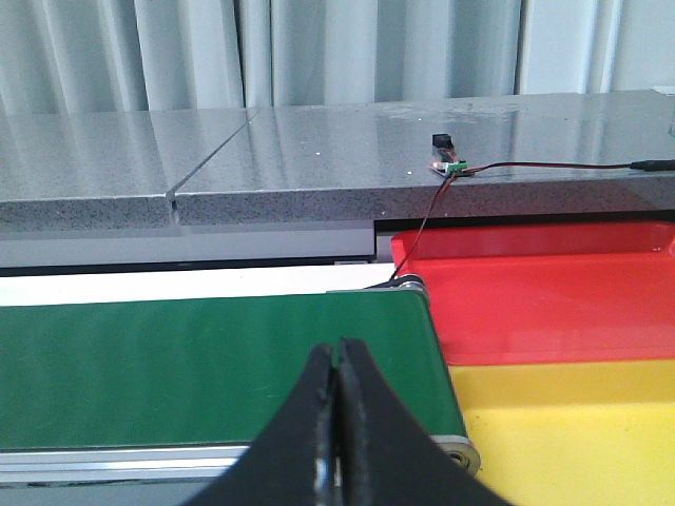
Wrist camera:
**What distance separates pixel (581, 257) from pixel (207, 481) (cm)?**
47.4

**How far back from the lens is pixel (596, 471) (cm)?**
31.8

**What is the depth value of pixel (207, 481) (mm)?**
273

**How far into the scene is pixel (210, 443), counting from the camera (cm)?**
26.9

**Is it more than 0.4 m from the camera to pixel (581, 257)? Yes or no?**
yes

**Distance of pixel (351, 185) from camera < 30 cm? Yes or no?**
no

